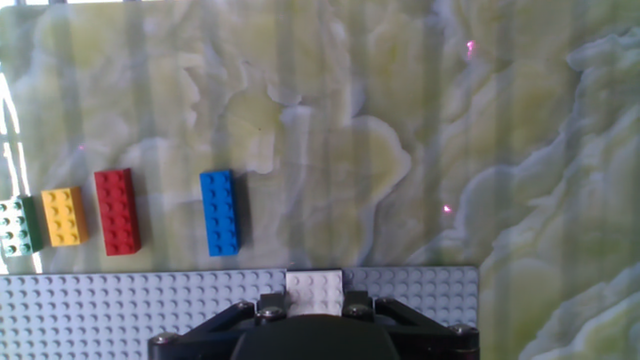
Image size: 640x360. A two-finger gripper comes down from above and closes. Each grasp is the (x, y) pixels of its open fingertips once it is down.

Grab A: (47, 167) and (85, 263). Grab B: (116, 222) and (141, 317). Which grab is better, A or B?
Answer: A

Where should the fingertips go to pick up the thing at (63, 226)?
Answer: [[58, 163], [76, 265]]

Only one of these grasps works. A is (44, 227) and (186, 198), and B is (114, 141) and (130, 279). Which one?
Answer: B

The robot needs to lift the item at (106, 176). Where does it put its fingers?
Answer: [[116, 271], [128, 150]]

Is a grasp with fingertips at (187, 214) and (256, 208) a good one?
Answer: Yes

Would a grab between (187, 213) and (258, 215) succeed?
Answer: Yes

